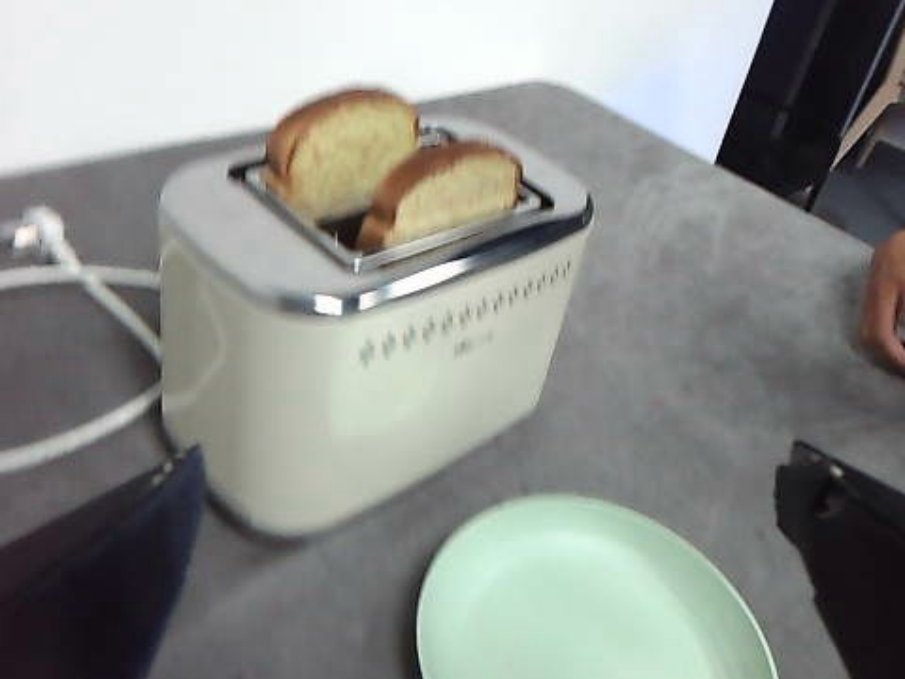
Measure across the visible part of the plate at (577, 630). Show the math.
True span ~ 19.6 cm
Edges: (417, 624), (756, 624)
Span in pixels = 756 - 417 = 339 px
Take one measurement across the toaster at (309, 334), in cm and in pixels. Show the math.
True span ~ 24.8 cm
Edges: (163, 358), (569, 294)
Span in pixels = sqrt((569 - 163)**2 + (358 - 294)**2) = 411 px
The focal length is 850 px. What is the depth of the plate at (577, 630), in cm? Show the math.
Depth = focal length * true span / span in pixels = 850 * 19.6 / 339 = 49.1 cm
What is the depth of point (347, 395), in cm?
44.1
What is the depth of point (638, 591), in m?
0.516
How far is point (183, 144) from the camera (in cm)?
87.9
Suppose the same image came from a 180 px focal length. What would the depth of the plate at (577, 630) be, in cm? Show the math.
Depth = focal length * true span / span in pixels = 180 * 19.6 / 339 = 10.4 cm
